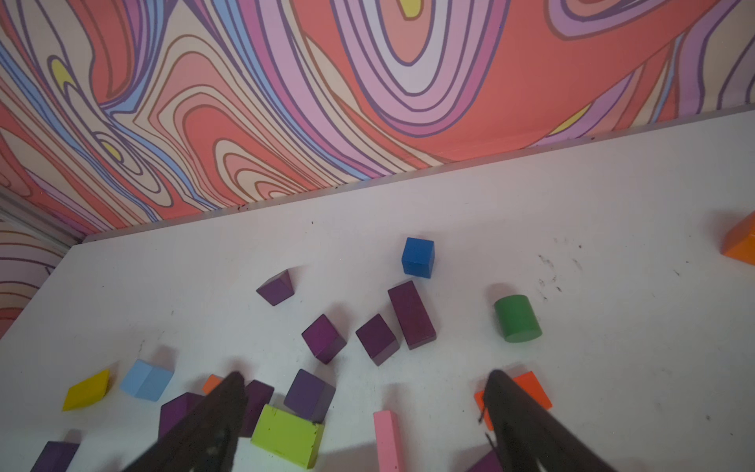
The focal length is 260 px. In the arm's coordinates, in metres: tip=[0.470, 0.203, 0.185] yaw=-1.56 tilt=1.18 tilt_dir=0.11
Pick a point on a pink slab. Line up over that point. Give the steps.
Pink slab: at (386, 437)
Spot straight below the gripper: (415, 438)
Error right in the image ≈ -0.020 m
Error up in the image ≈ -0.002 m
Image right, in the arm's axes = (cos(yaw), sin(yaw)) = (cos(-1.56), sin(-1.56)) = (0.011, -1.000)
Image up, in the arm's axes = (-sin(yaw), cos(yaw)) = (1.000, 0.011)
Move = error right · image right + error up · image up = -0.020 · (0.011, -1.000) + (-0.002) · (1.000, 0.011) = (-0.002, 0.020) m
New position = tip + move = (0.470, 0.203) + (-0.002, 0.020) = (0.468, 0.223) m
Distance to move = √((-0.002)² + 0.020²) = 0.02010 m
Already lined up (within 0.02 m)? 0.02010 ≥ 0.02, so no
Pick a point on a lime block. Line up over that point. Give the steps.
Lime block: at (286, 433)
Spot straight below the gripper: (415, 438)
Error right in the image ≈ -0.114 m
Error up in the image ≈ 0.003 m
Image right, in the arm's axes = (cos(yaw), sin(yaw)) = (cos(-1.56), sin(-1.56)) = (0.011, -1.000)
Image up, in the arm's axes = (-sin(yaw), cos(yaw)) = (1.000, 0.011)
Move = error right · image right + error up · image up = -0.114 · (0.011, -1.000) + 0.003 · (1.000, 0.011) = (0.002, 0.114) m
New position = tip + move = (0.470, 0.203) + (0.002, 0.114) = (0.472, 0.317) m
Distance to move = √(0.002² + 0.114²) = 0.114 m
Already lined up (within 0.02 m)? 0.114 ≥ 0.02, so no
